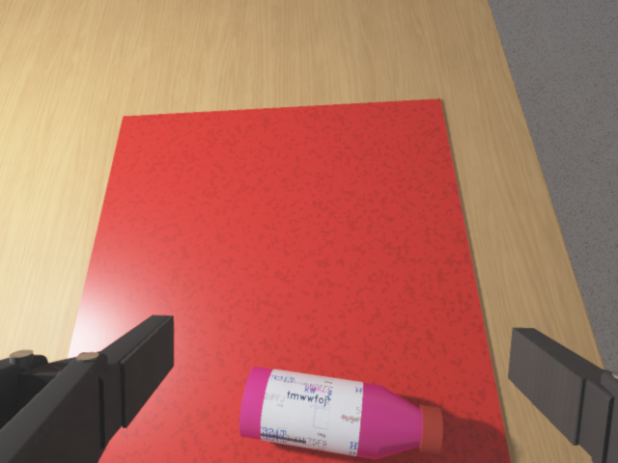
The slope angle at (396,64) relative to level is 0 degrees.
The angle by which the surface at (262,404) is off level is 5 degrees.
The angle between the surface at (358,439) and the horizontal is 34 degrees.
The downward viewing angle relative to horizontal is 64 degrees.
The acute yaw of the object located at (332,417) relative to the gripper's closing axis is 6 degrees.
